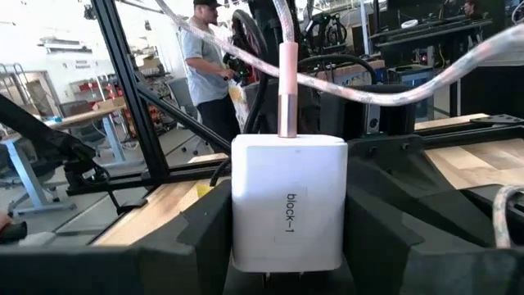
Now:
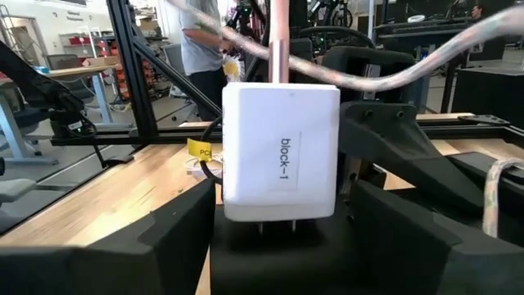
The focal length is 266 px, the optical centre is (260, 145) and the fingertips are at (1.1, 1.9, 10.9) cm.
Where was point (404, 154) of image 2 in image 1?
[414, 191]
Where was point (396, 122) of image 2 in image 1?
[402, 154]
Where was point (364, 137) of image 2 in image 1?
[371, 175]
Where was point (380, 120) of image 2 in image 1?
[385, 154]
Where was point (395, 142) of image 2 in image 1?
[402, 175]
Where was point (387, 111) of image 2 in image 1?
[392, 144]
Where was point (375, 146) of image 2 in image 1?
[382, 185]
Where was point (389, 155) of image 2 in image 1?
[398, 193]
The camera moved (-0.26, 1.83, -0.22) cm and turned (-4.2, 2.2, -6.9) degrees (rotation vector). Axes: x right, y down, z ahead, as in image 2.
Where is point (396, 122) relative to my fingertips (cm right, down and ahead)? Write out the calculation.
Same point in image 1: (402, 154)
Lens distortion: small
Without the rotation = (402, 154) rotated by (4.2, -2.2, 6.9) degrees = (388, 151)
Disparity in y = 151 - 122 = 29 px
Pixels from centre = 151 - 145 = 6 px
Depth = (focal length * move down - pixels from centre * move ahead) / disparity = (266 * 1.83 - 6 * (-0.22)) / 29 = (486.78 - (-1.32)) / 29 = 488.1 / 29 = 16.8 cm
Right of the camera = (x - centre x) * depth / focal length = (396 - 260) * 16.8 / 266 = 8.6 cm
Down from the camera = (y - centre y) * depth / focal length = (122 - 145) * 16.8 / 266 = -1.5 cm
Offset = (right, down, depth) - fingertips = (8.6, -1.5, 16.8) - (1.1, 1.9, 10.9) = (7.5, -3.4, 5.9) cm
Is that point where the fingertips would close? no
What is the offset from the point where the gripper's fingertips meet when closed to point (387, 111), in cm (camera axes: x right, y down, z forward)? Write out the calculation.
Same point in image 1: (392, 144)
Lens distortion: small
Without the rotation = (392, 144) rotated by (4.2, -2.2, 6.9) degrees = (380, 140)
Disparity in y = 140 - 111 = 29 px
Pixels from centre = 140 - 145 = -5 px
Depth = (focal length * move down - pixels from centre * move ahead) / disparity = (266 * 1.83 - (-5) * (-0.22)) / 29 = (486.78 - 1.1) / 29 = 485.68 / 29 = 16.7 cm
Right of the camera = (x - centre x) * depth / focal length = (387 - 260) * 16.7 / 266 = 8.0 cm
Down from the camera = (y - centre y) * depth / focal length = (111 - 145) * 16.7 / 266 = -2.1 cm
Offset = (right, down, depth) - fingertips = (8.0, -2.1, 16.7) - (1.1, 1.9, 10.9) = (6.9, -4.0, 5.8) cm
Is that point where the fingertips would close? no
